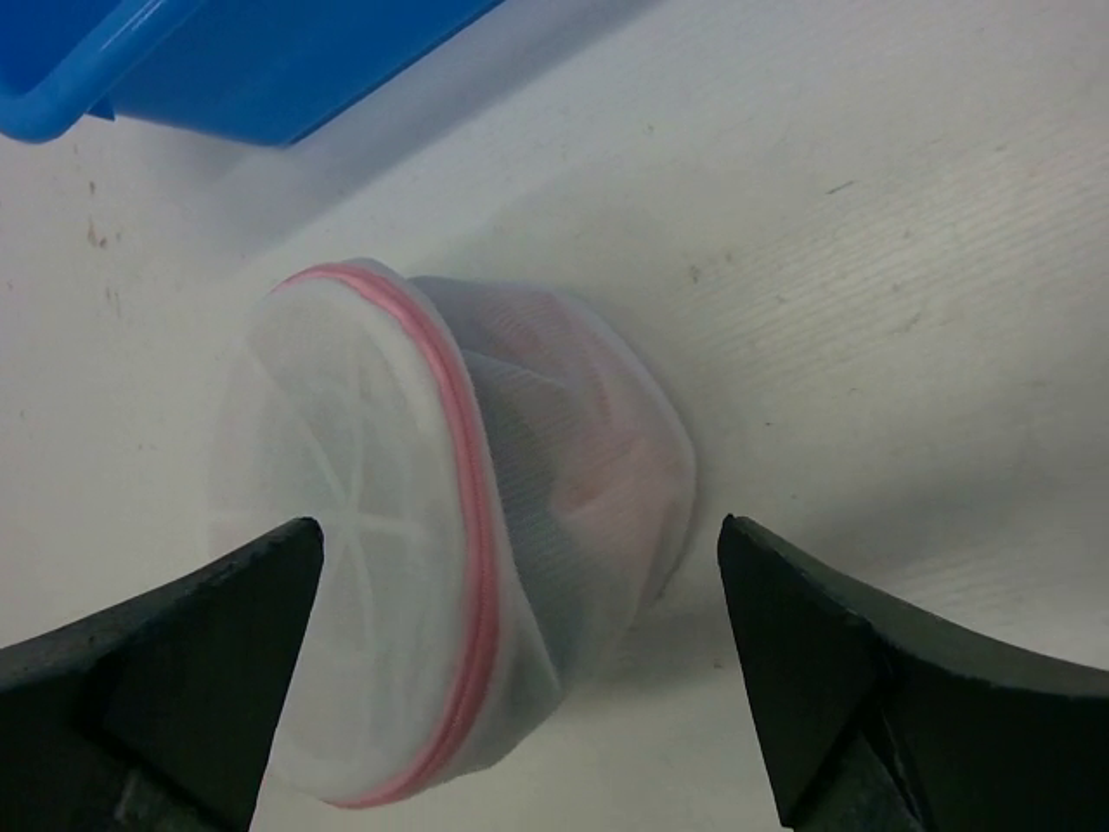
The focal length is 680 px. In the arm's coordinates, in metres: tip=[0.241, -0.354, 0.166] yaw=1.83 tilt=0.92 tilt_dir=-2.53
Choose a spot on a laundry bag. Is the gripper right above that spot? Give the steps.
Laundry bag: pixel (434, 538)
Where the gripper would land: (667, 486)
Offset right in the image ~ -0.030 m
Offset up in the image ~ -0.004 m
Image right, in the arm's axes = (cos(yaw), sin(yaw)) = (cos(1.83), sin(1.83)) = (-0.256, 0.967)
Image up, in the arm's axes = (-sin(yaw), cos(yaw)) = (-0.967, -0.256)
Move = offset right * image right + offset up * image up = -0.030 * (-0.256, 0.967) + (-0.004) * (-0.967, -0.256) = (0.012, -0.028) m
Goal = tip + move = (0.241, -0.354) + (0.012, -0.028) = (0.253, -0.382) m
Distance to move = sqrt(0.012**2 + (-0.028)**2) = 0.030 m
Lined up (within 0.02 m)? 0.030 >= 0.02, so no
